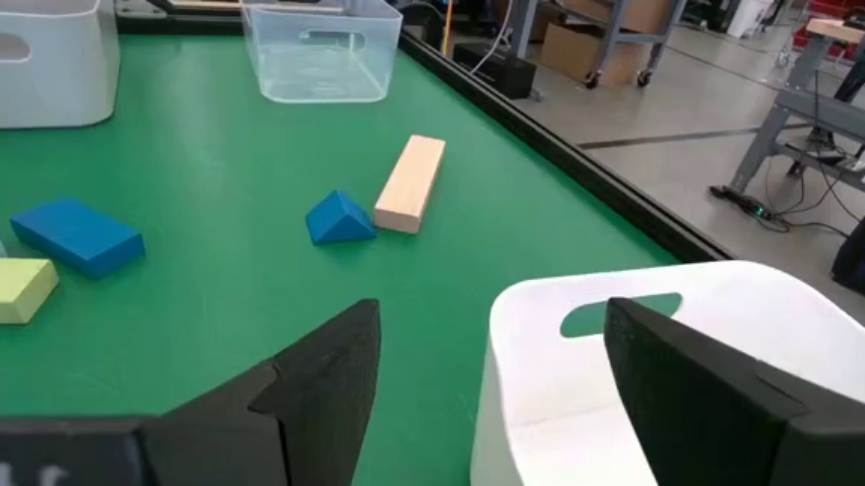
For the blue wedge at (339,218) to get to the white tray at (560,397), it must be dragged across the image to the right.
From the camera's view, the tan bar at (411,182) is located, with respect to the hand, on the left.
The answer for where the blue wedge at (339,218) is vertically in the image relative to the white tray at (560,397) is up.
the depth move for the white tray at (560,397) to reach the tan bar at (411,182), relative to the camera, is farther
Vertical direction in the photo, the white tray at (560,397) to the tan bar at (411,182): up.
